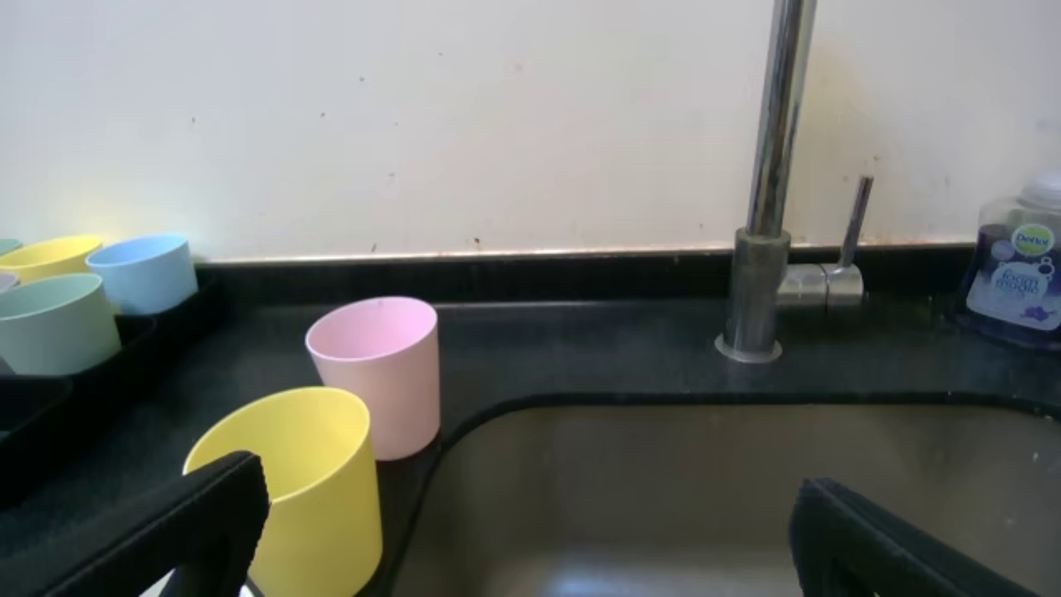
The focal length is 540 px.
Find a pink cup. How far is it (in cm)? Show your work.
Pixel: (373, 339)
Edges: (359, 302), (422, 447)
Span in pixels = √((422 - 359)² + (447 - 302)²) = 158 px
Actual span ≈ 9.9 cm
Depth = focal length × actual span / span in pixels = 540 × 9.9 / 158 = 33.8 cm
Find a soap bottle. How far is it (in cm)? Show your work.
Pixel: (1007, 305)
Edges: (1007, 198), (1007, 339)
Span in pixels = 339 - 198 = 141 px
Actual span ≈ 10.5 cm
Depth = focal length × actual span / span in pixels = 540 × 10.5 / 141 = 40.2 cm
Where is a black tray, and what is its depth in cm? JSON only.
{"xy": [57, 408], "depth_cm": 34.0}
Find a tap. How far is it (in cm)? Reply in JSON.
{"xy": [771, 284], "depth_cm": 37.3}
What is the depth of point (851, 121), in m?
0.429
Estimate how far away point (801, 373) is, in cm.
38.1
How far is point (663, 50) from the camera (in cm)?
41.7
